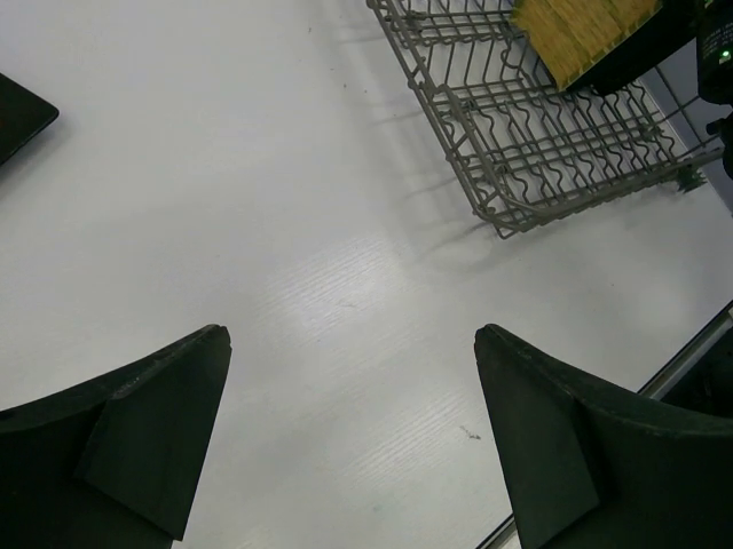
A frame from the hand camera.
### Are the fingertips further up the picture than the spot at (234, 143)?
no

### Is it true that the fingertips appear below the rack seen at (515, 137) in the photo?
yes

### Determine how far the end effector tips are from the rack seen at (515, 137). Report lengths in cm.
44.3 cm

